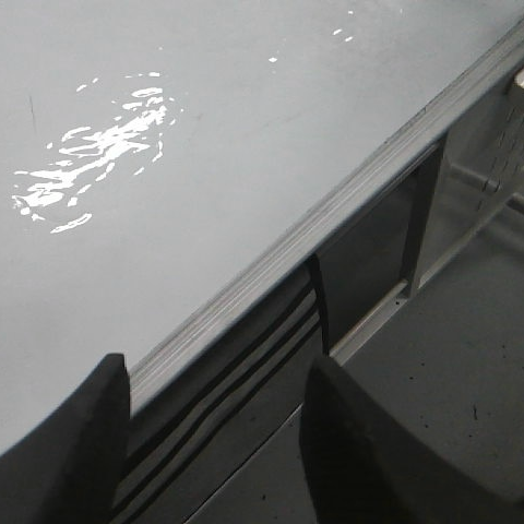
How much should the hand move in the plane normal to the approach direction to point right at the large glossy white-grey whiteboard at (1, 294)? left by 9.3 cm and down by 3.4 cm
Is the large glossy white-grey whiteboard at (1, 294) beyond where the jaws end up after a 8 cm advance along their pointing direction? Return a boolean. true
